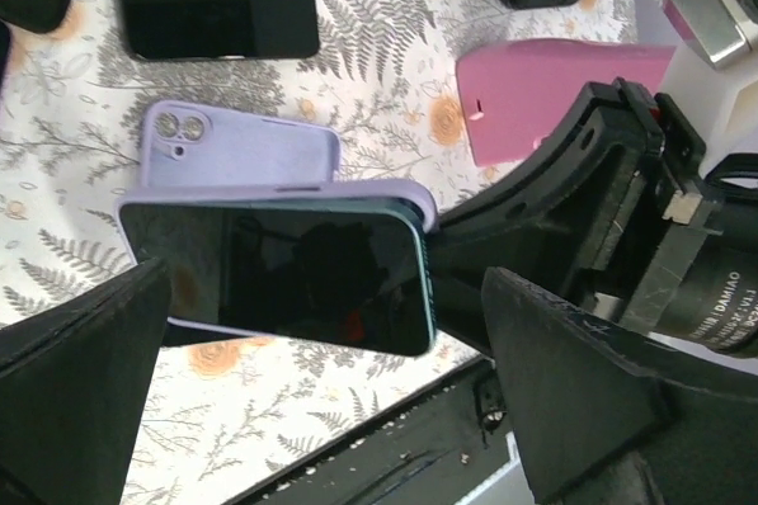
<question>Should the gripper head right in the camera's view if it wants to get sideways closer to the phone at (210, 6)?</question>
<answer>No.</answer>
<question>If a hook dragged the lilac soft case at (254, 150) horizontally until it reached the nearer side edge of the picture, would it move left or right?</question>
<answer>Left.</answer>
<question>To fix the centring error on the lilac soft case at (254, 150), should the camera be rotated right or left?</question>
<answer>Left.</answer>
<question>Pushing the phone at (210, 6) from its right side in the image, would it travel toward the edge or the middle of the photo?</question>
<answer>The edge.</answer>
